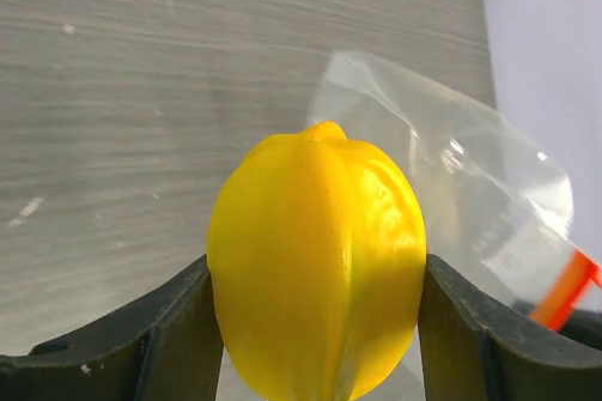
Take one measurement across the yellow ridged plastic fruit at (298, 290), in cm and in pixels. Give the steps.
Actual size ≈ 6.9 cm
Edges: (237, 371), (393, 164)
Apparent size = √((393 - 237)² + (371 - 164)²) = 259 px
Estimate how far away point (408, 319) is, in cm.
12.6
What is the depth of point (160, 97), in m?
0.350
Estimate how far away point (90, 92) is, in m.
0.314
